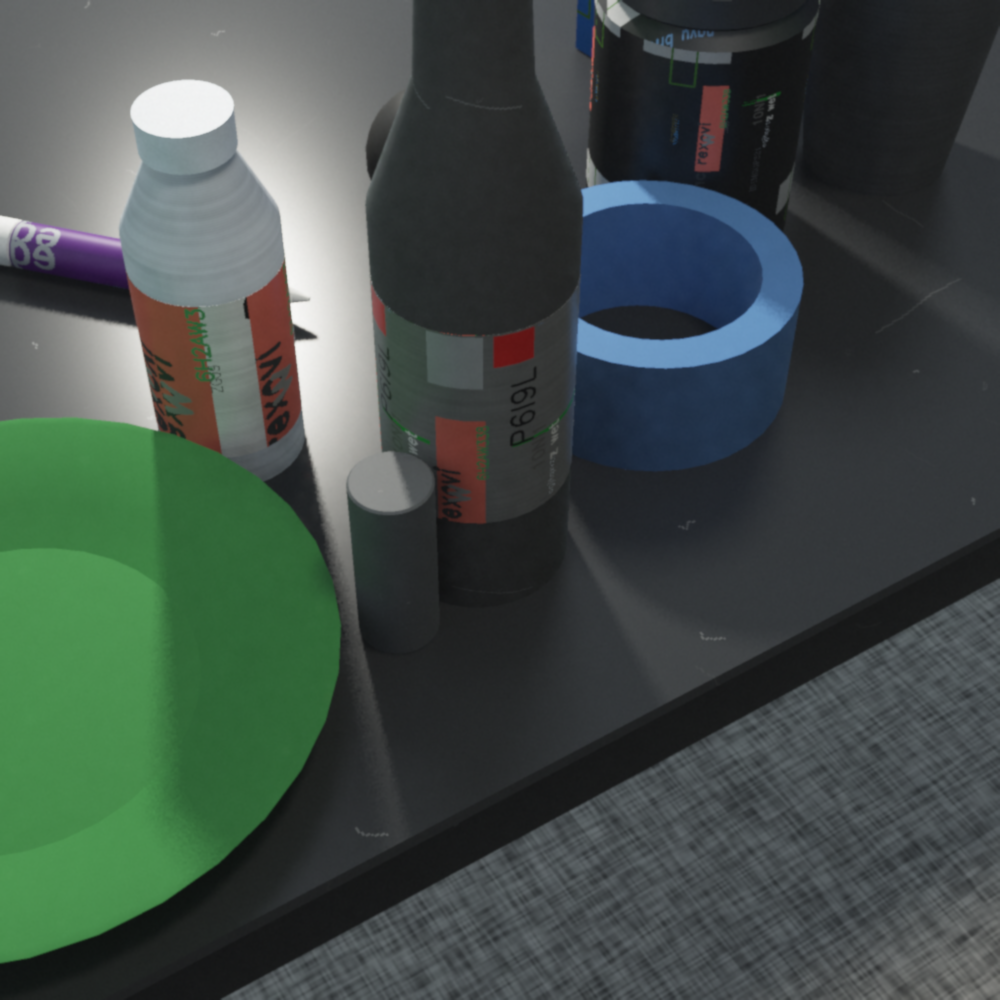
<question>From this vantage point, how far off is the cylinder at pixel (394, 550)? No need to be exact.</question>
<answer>About 488 millimetres.</answer>
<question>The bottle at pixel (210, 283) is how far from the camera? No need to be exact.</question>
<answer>About 509 millimetres.</answer>
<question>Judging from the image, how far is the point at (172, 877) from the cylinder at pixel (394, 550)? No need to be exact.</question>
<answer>About 112 millimetres.</answer>
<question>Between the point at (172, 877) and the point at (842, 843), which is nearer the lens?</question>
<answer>The point at (172, 877).</answer>
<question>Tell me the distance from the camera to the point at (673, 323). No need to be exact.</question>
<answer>About 635 millimetres.</answer>
